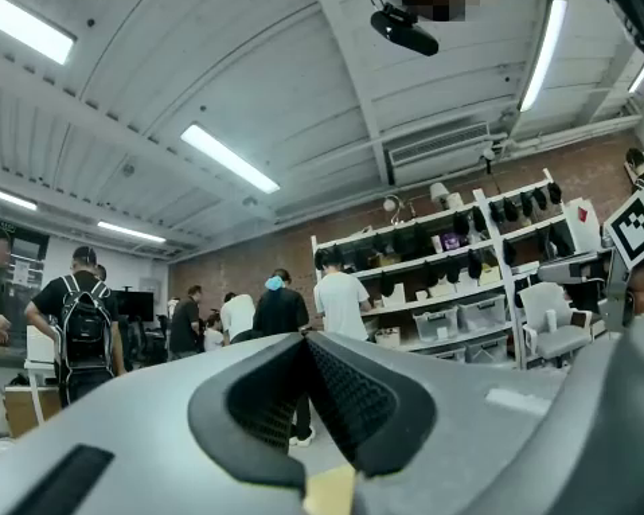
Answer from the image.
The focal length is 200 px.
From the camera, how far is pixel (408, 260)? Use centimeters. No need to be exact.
219 centimeters
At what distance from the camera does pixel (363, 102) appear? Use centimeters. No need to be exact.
147 centimeters
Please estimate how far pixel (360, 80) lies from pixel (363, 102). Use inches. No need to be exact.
9 inches
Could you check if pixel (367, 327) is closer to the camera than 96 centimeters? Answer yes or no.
No
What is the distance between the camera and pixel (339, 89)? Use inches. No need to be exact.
58 inches
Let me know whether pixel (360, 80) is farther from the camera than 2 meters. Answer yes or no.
No
